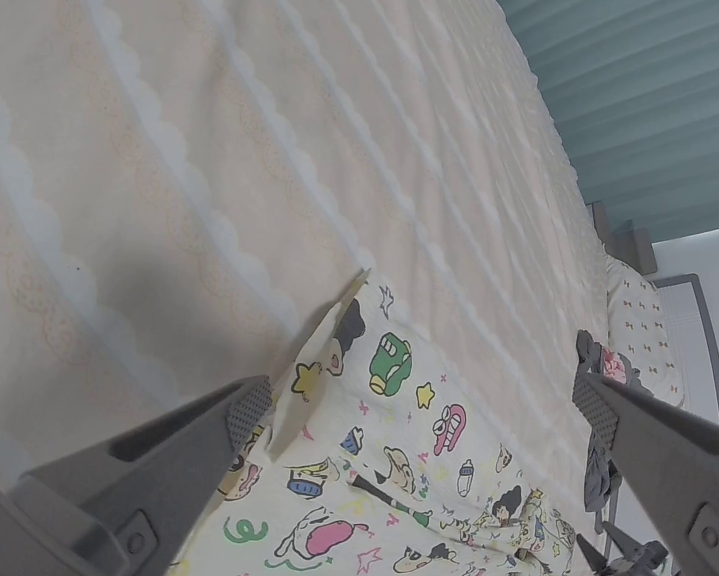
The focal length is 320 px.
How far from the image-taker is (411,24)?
0.333m

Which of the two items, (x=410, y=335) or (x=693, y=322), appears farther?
(x=693, y=322)

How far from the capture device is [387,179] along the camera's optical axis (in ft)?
0.907

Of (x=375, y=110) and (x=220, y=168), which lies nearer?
(x=220, y=168)

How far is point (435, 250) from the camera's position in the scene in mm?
314

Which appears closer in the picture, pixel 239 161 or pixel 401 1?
pixel 239 161

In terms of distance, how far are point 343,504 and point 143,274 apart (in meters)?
0.163

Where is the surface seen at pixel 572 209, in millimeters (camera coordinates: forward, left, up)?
(873, -683, 235)

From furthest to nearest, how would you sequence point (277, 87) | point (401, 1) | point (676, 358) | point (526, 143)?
point (676, 358) → point (526, 143) → point (401, 1) → point (277, 87)

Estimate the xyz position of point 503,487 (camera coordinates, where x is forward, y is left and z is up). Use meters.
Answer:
(0.344, -0.161, -0.250)

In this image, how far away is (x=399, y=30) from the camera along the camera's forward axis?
1.034ft

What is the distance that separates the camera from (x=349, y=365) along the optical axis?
0.628ft

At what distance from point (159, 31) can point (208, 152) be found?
87 mm

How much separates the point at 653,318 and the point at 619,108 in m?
0.961

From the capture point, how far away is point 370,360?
206 millimetres

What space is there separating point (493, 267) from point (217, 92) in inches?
14.27

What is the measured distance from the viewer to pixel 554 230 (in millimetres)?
623

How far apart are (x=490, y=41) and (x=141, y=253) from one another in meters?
0.827

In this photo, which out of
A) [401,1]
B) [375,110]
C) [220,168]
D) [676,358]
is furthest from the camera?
[676,358]

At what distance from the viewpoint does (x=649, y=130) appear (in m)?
0.962

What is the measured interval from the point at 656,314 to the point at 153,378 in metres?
1.678

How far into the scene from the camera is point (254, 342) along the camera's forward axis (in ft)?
0.612

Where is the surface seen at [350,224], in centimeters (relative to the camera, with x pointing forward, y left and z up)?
(24.4, 0.8, 4.8)
